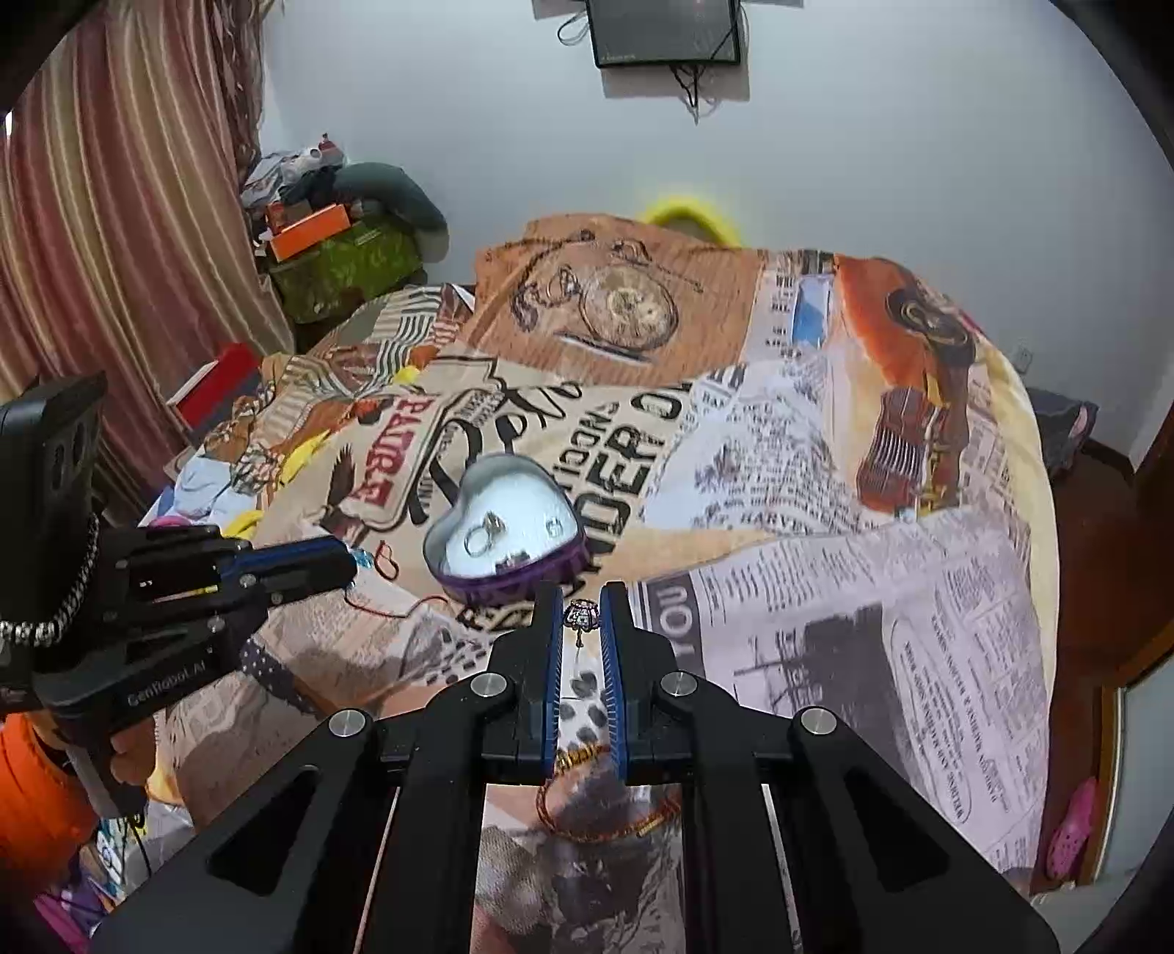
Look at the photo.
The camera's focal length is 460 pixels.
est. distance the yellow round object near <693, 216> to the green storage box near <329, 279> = 120cm
